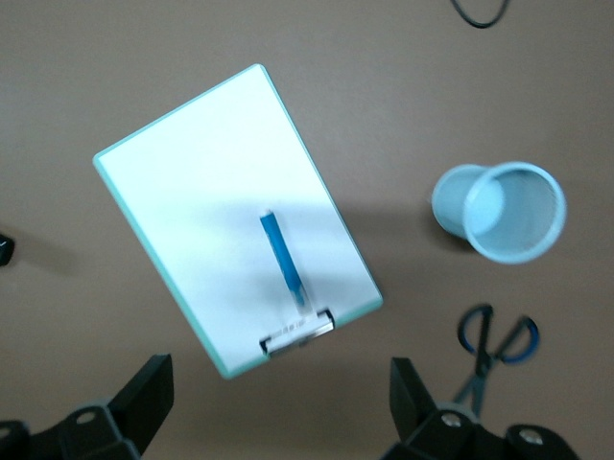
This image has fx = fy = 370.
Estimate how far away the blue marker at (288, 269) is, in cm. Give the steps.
Real span ≈ 13.0 cm
Endpoints: (266, 214), (306, 314)
Span in the image = √((306 - 266)² + (314 - 214)²) = 108 px
Depth = focal length · real span / span in the image = 370 · 13.0 / 108 = 44.5 cm
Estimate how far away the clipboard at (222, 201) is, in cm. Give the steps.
Real span ≈ 28.2 cm
Endpoints: (175, 109), (288, 326)
Span in the image = √((288 - 175)² + (326 - 109)²) = 245 px
Depth = focal length · real span / span in the image = 370 · 28.2 / 245 = 42.6 cm
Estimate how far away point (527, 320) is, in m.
0.447
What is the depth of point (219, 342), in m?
0.455
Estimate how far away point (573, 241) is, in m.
0.432
